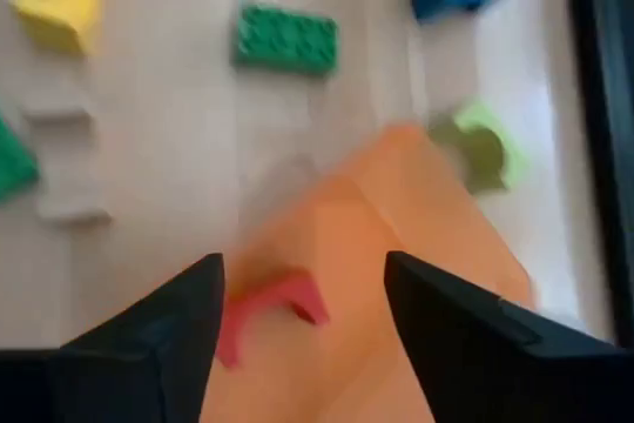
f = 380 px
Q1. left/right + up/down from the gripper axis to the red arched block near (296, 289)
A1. Move 0.005 m right and 0.053 m down.

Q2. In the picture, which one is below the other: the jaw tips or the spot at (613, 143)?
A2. In the picture, the jaw tips are below the spot at (613, 143).

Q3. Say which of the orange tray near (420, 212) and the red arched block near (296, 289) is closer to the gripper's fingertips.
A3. The red arched block is nearest.

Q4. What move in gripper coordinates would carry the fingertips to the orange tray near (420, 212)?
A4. Shift 0.083 m right, 0.027 m down and 0.122 m forward.

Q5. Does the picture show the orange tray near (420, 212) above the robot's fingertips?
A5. Yes.

